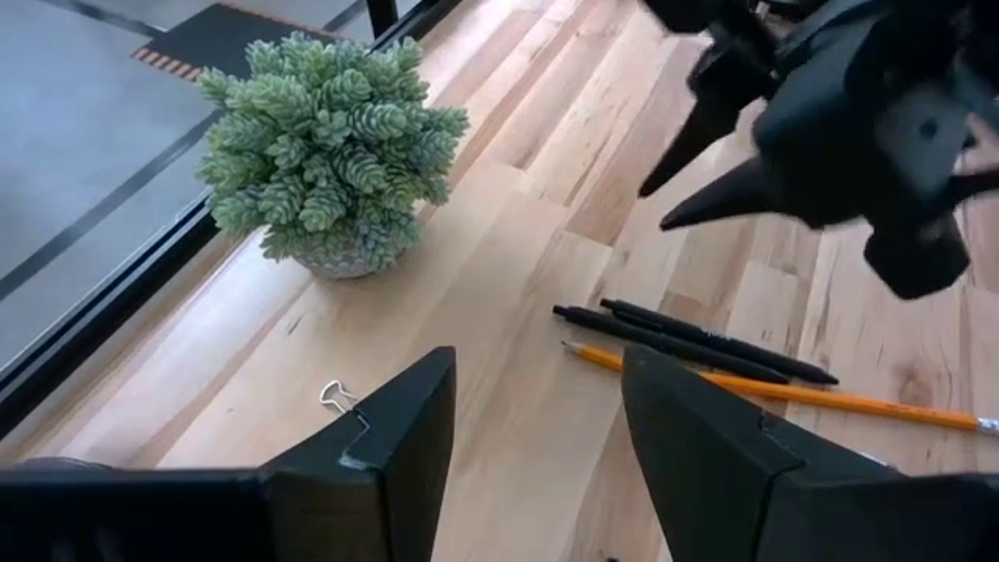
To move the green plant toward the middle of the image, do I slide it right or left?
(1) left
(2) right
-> 2
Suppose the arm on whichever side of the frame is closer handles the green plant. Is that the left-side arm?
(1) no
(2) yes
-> 2
